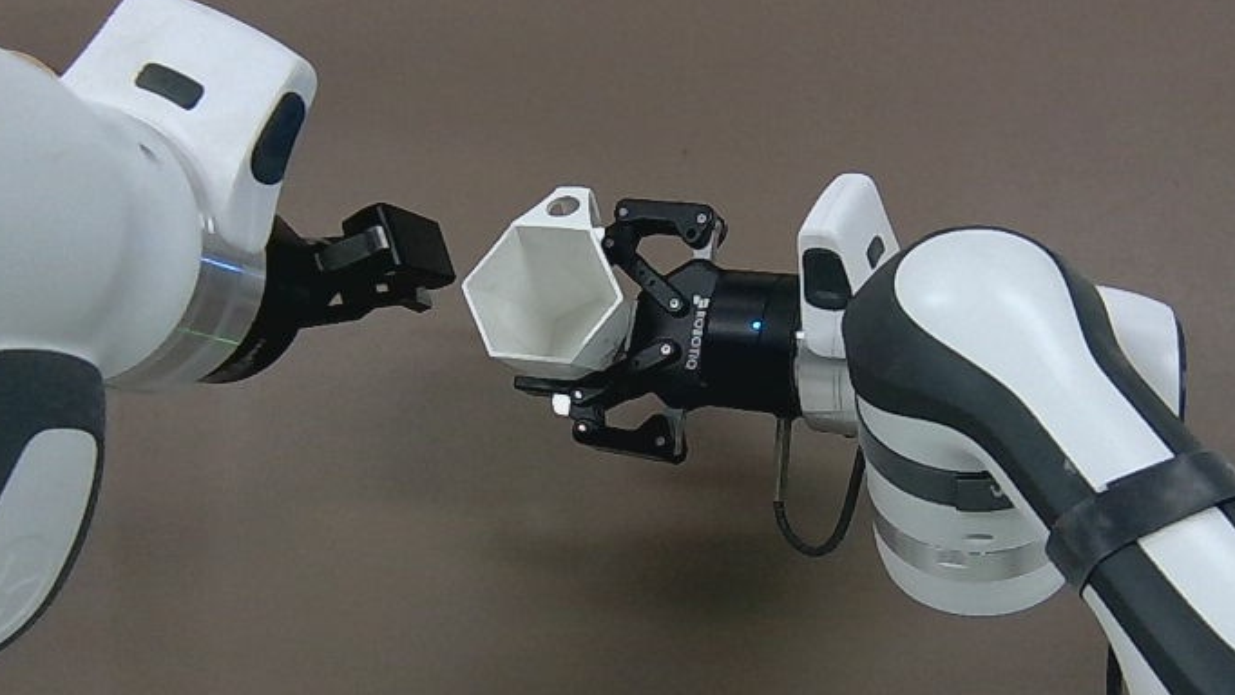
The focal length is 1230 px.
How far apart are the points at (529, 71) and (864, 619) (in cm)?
45.2
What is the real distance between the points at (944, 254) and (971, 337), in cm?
4.2
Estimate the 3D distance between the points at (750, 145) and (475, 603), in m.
0.38
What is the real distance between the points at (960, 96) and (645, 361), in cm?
36.5
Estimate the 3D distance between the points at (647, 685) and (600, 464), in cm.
15.4
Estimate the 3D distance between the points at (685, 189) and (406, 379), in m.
0.24
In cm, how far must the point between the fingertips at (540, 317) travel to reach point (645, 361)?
8.3
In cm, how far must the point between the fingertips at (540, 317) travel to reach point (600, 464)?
16.0
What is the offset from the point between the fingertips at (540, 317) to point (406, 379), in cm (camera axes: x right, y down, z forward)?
-10.7, 2.7, 13.5
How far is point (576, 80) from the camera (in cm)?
87.6
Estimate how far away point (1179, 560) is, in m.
0.40
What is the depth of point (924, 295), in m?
0.47
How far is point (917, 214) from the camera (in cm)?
87.2
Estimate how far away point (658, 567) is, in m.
0.84
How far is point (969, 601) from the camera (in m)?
0.55
